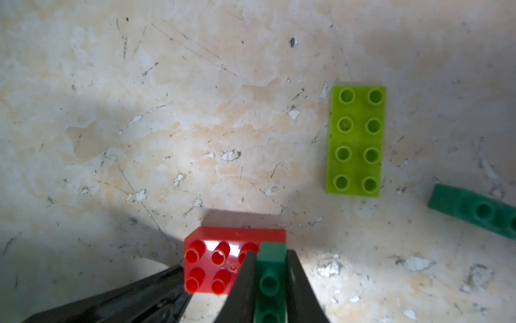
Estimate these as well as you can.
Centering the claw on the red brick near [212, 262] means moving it 3.2 centimeters to the left and 1.1 centimeters down.
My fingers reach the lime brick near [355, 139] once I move 5.2 centimeters to the right, 4.9 centimeters up and 3.8 centimeters forward.
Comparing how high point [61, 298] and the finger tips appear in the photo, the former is lower.
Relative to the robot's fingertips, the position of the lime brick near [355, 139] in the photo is higher.
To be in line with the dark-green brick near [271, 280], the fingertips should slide 0.2 centimeters to the right.
